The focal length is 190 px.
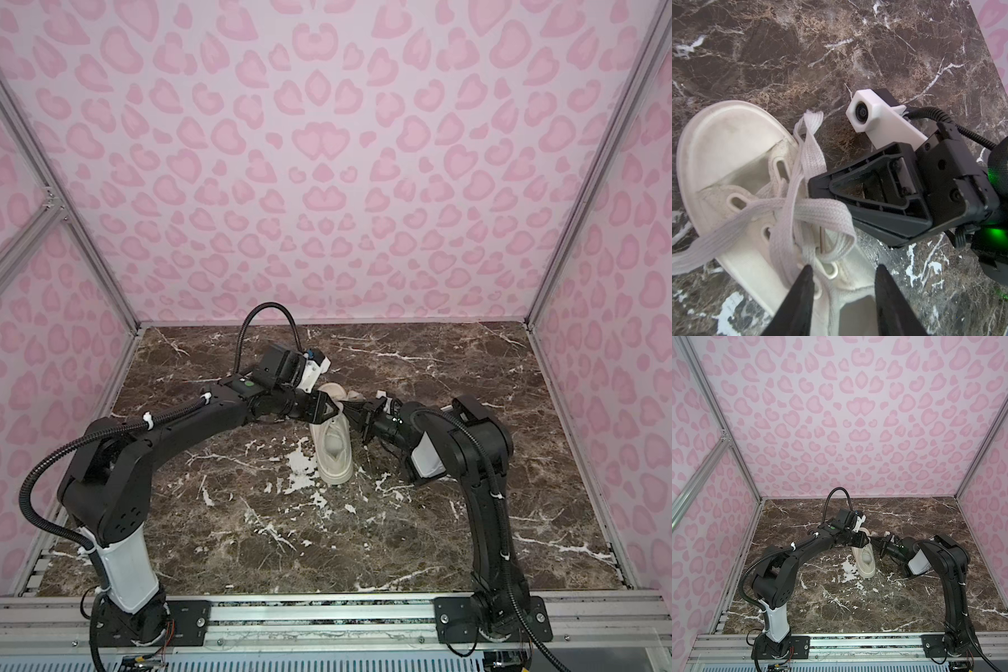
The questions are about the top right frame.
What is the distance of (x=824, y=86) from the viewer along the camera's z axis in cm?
22.8

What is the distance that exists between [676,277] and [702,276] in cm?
1.7

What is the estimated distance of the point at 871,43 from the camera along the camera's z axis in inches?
10.68

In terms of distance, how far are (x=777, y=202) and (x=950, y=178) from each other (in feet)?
0.370

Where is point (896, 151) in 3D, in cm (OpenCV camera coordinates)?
(4.5, -1.2, 14.9)

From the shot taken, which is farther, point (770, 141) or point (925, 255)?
point (925, 255)

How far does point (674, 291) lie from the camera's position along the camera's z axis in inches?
5.81

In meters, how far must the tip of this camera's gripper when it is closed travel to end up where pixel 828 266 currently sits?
0.036

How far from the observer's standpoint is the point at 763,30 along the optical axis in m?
0.205

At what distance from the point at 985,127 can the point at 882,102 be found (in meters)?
0.318

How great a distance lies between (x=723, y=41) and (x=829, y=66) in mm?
113

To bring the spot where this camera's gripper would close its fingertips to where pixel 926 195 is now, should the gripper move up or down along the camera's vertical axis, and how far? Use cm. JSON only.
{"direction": "up", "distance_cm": 3.2}

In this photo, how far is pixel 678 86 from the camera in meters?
0.167

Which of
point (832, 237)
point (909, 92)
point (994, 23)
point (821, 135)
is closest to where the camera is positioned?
point (832, 237)

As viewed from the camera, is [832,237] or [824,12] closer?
[832,237]

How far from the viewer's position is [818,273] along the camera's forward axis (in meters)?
0.119

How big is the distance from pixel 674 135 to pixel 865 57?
235 millimetres

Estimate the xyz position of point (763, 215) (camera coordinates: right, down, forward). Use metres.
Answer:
(-0.051, 0.029, 0.127)

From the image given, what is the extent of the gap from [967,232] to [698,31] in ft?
0.978

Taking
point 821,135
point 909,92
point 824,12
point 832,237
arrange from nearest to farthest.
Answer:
point 832,237
point 821,135
point 824,12
point 909,92

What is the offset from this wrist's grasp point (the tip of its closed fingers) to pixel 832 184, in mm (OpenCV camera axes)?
(-6, -40, 33)

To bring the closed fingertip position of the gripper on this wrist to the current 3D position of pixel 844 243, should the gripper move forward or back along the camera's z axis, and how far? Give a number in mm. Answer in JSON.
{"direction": "forward", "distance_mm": 27}

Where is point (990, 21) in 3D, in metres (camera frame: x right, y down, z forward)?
(0.364, -0.330, 0.446)

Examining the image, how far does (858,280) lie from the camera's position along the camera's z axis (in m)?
0.128

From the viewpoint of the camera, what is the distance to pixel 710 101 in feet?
0.576

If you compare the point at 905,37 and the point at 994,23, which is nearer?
the point at 905,37

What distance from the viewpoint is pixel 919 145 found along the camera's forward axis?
0.167 m
